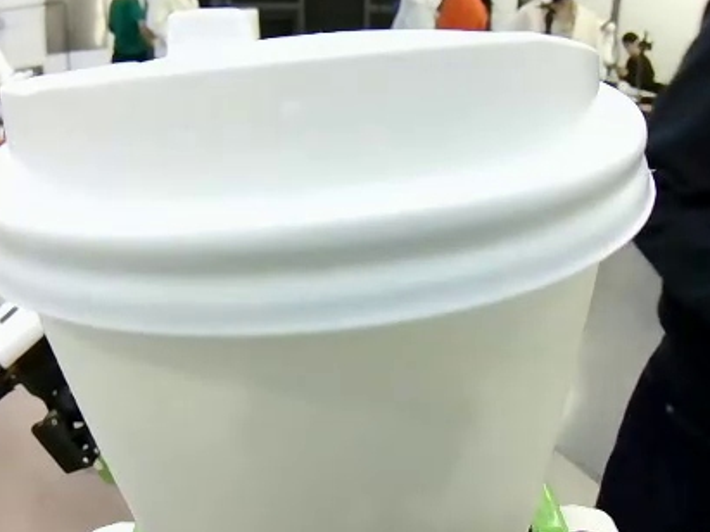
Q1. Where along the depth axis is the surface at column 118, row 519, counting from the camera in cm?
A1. About 62.5 centimeters.

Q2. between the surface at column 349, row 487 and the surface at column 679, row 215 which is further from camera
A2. The surface at column 679, row 215.

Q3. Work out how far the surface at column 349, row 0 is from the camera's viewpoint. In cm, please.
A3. About 648.0 centimeters.

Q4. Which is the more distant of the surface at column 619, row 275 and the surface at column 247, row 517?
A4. The surface at column 619, row 275.

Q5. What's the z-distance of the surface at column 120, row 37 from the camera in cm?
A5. About 425.8 centimeters.

